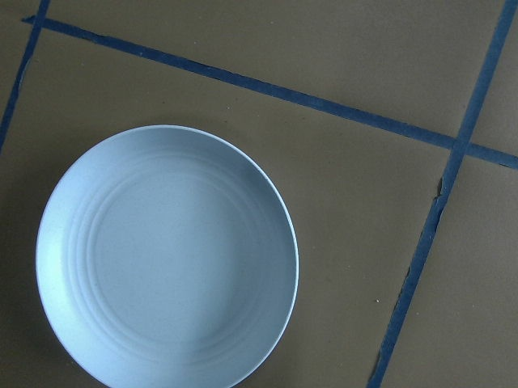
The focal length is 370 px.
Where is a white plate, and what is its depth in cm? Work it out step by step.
Position in the image: (167, 259)
Edge pixels: (36, 256), (297, 256)
Apparent size = 297 - 36 = 261 px
True size ≈ 22.0 cm
Depth = focal length × true size / apparent size = 370 × 22.0 / 261 = 31.2 cm
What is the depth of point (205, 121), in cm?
33.1
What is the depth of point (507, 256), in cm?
29.4
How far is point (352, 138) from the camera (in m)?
0.312
